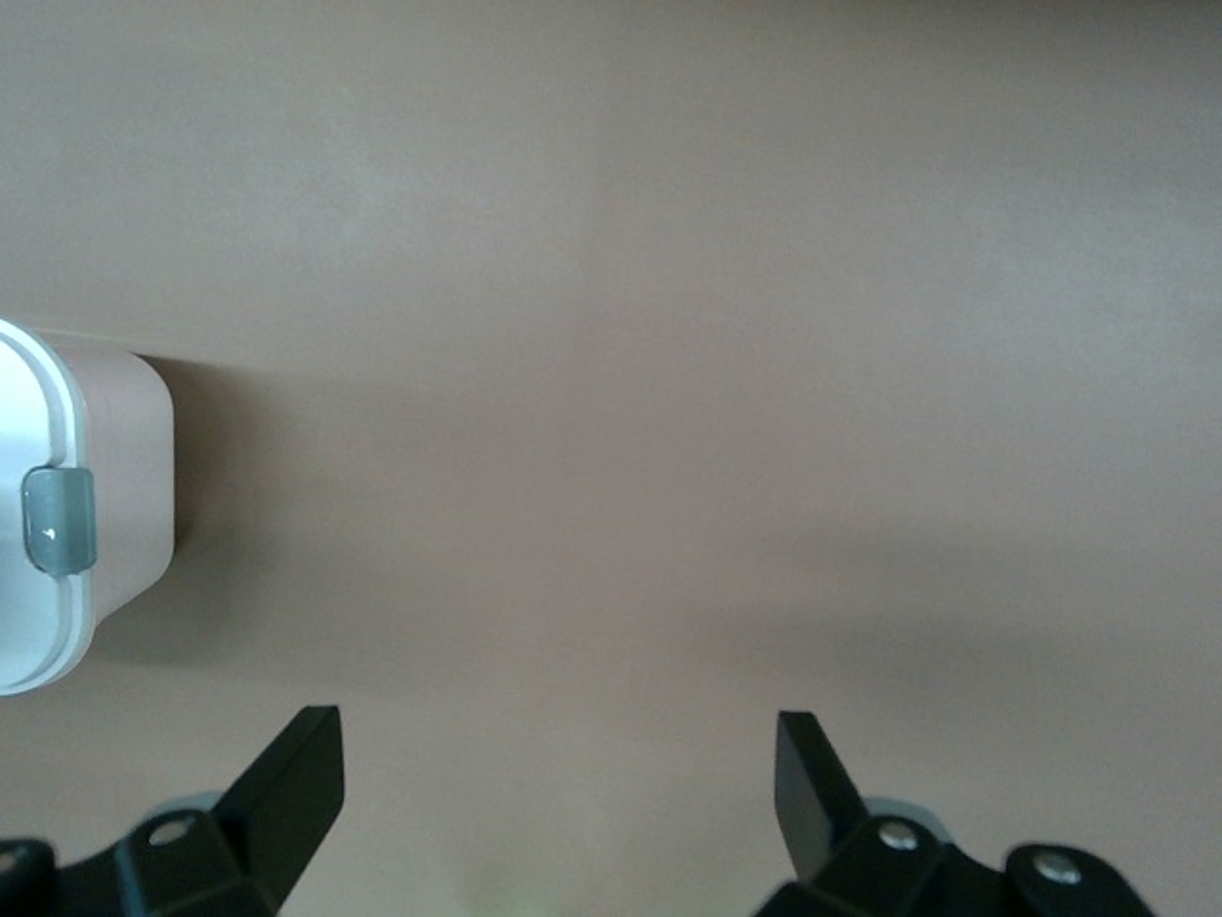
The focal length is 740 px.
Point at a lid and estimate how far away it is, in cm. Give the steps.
Pixel: (48, 530)
Edge pixels: (48, 346), (48, 681)
Span in pixels = 681 − 346 = 335 px
Actual span ≈ 21.1 cm
Distance = focal length × actual span / span in pixels = 740 × 21.1 / 335 = 46.6 cm
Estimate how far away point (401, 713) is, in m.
0.631
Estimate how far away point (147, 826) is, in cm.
11.7
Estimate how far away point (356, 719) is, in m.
0.633
